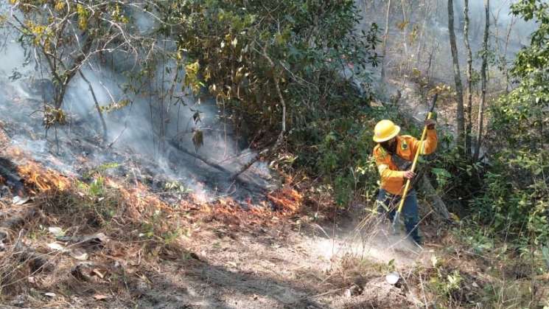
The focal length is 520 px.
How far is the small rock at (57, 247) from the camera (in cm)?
388.3
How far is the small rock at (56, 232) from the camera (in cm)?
413.7
